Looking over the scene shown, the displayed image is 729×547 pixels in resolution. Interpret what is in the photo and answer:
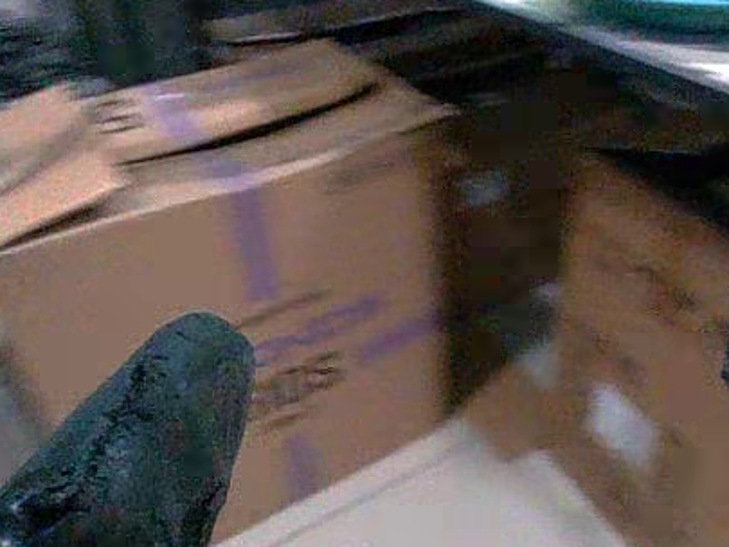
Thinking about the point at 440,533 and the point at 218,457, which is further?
the point at 440,533

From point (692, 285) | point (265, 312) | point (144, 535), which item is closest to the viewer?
point (144, 535)

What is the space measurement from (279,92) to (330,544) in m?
0.55

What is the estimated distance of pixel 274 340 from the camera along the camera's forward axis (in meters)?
0.80

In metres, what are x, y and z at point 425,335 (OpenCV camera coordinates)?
(0.078, 0.080, 0.918)

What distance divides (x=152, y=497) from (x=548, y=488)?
0.94 meters

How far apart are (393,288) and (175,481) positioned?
780 millimetres

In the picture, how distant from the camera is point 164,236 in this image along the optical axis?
2.248ft

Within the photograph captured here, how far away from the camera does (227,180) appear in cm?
71.2

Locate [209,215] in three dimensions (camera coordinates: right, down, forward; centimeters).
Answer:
(-14.2, -5.3, 69.4)

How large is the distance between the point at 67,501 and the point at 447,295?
0.85 meters

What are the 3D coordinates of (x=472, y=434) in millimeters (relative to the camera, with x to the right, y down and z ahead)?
(154, 232, 1025)

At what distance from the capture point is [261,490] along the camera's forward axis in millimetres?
901

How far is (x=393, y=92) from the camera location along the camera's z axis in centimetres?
86.6

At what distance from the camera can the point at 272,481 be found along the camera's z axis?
35.55 inches

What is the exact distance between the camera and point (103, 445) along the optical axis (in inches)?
2.75

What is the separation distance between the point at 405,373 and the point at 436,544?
0.21 metres

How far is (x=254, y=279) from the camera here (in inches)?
29.43

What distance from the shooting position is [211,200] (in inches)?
27.11

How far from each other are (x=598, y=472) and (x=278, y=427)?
1.310ft

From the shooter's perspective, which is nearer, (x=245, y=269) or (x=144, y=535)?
(x=144, y=535)

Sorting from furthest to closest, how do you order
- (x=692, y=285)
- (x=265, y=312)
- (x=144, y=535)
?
(x=265, y=312)
(x=692, y=285)
(x=144, y=535)

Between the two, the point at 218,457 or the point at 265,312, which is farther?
the point at 265,312
